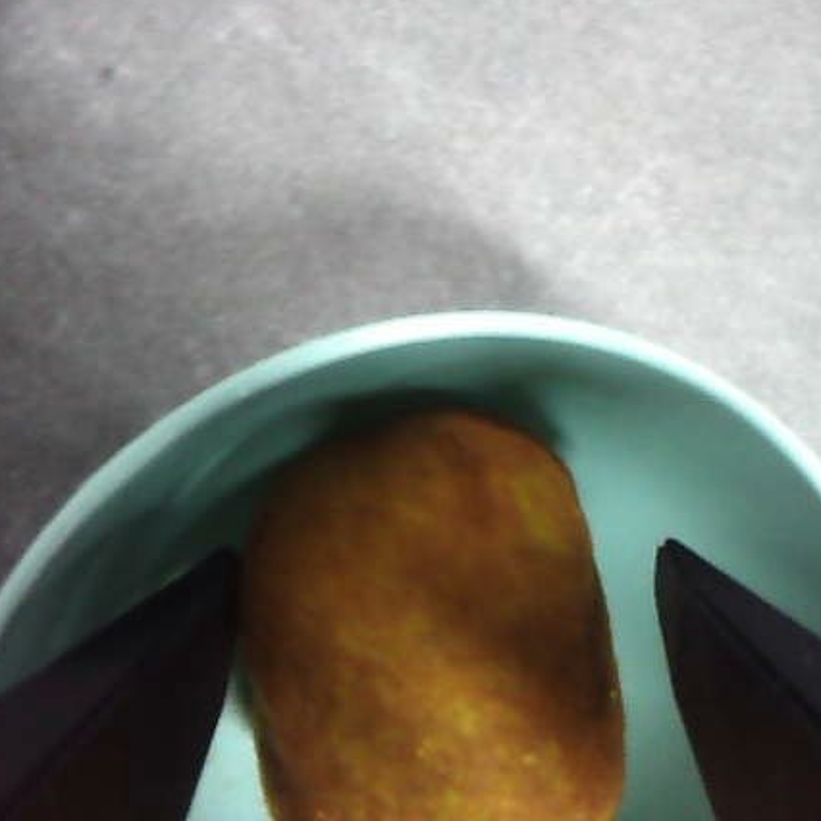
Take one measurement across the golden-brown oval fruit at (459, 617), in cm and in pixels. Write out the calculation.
Actual size ≈ 4.9 cm
Edges: (242, 626), (606, 612)
Size in pixels = √((606 − 242)² + (626 − 612)²) = 364 px
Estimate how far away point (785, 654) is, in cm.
8.9
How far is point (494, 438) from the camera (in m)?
0.121
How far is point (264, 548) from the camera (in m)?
0.117
